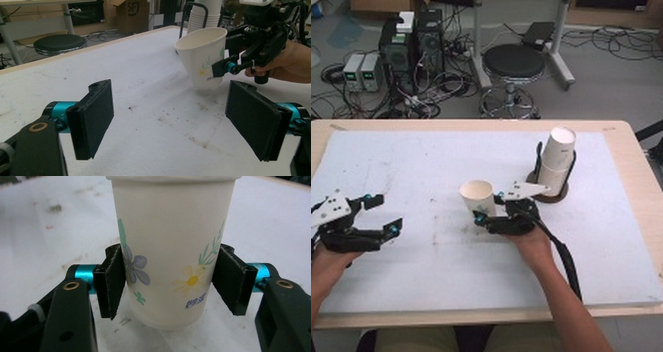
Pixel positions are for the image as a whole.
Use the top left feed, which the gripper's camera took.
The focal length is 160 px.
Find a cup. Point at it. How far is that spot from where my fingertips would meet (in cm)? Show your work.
Where the fingertips would meet: pixel (169, 98), depth ≈ 11.4 cm
Cup: pixel (201, 55), depth ≈ 23.4 cm
Forward = object depth - fingertip depth = 23.4 - 11.4 = 12.0 cm
Right of the fingertips ≈ 5.8 cm
Down from the fingertips ≈ -5.5 cm
Straight-line distance = sqrt(forward^2 + right^2 + down^2) = sqrt(12.0^2 + 5.8^2 + (-5.5)^2) = 14.4 cm
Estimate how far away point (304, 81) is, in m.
0.27
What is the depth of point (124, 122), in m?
0.22
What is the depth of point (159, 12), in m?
2.46
